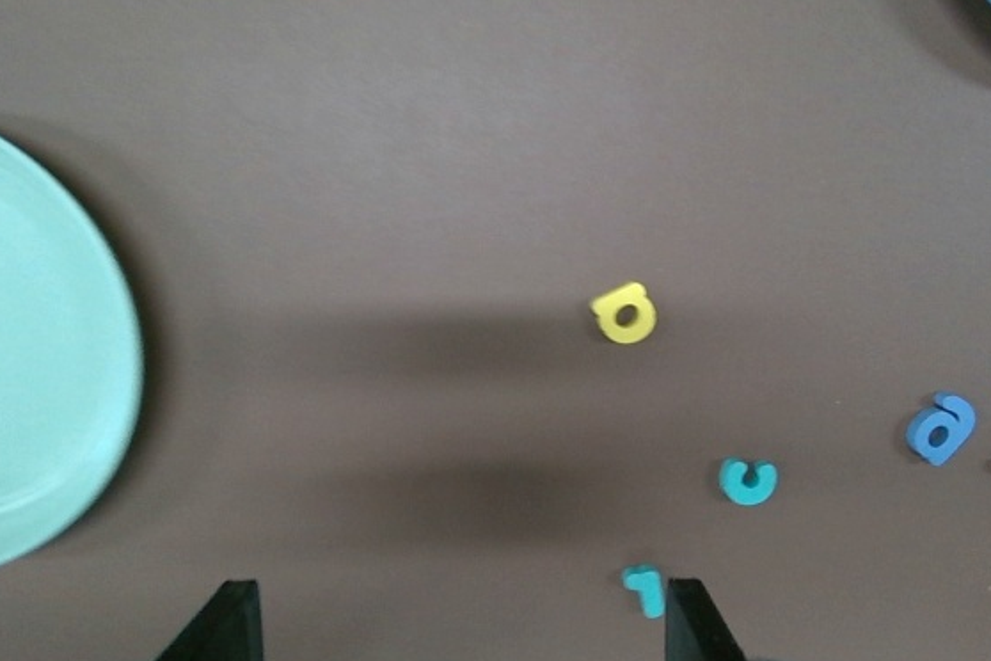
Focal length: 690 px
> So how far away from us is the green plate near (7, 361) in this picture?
approx. 0.293 meters
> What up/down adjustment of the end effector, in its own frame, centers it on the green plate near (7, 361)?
0.038 meters up
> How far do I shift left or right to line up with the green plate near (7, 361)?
0.205 meters left
